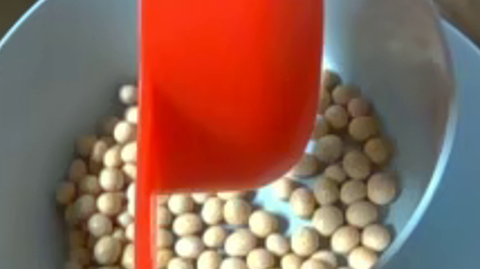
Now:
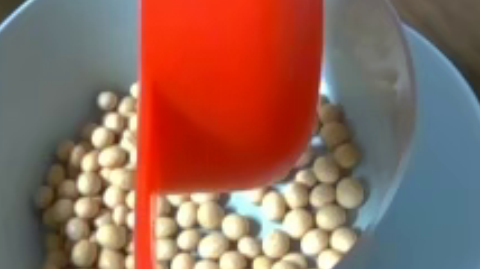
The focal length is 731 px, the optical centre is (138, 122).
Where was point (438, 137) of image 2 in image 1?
[472, 131]
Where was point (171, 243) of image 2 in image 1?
[197, 240]
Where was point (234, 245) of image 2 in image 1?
[262, 242]
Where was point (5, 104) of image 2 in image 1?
[26, 98]
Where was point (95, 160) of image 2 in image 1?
[117, 155]
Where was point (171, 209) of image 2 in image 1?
[195, 206]
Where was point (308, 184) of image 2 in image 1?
[338, 180]
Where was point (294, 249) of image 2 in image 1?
[324, 247]
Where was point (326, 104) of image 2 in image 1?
[357, 97]
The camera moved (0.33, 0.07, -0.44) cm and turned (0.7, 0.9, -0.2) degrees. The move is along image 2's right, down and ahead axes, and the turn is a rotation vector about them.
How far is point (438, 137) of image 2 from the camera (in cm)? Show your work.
Same point in image 1: (472, 131)
Lens distortion: small
Corrected for the turn = (472, 131) rotated by (-0.7, -0.9, 0.2) degrees = (458, 141)
Disparity in x = 458 - 438 = 20 px
Pixels from centre = 458 - 138 = 320 px
Depth = (focal length * move right - pixels from centre * move ahead) / disparity = (731 * 0.33 - 320 * (-0.44)) / 20 = (241.23 - (-140.8)) / 20 = 382.03 / 20 = 19.1 cm
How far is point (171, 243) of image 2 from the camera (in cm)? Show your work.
Same point in image 1: (197, 240)
Lens distortion: small
Corrected for the turn = (197, 240) rotated by (-0.7, -0.9, 0.2) degrees = (185, 249)
Disparity in x = 185 - 171 = 14 px
Pixels from centre = 185 - 138 = 47 px
Depth = (focal length * move right - pixels from centre * move ahead) / disparity = (731 * 0.33 - 47 * (-0.44)) / 14 = (241.23 - (-20.68)) / 14 = 261.91 / 14 = 18.7 cm
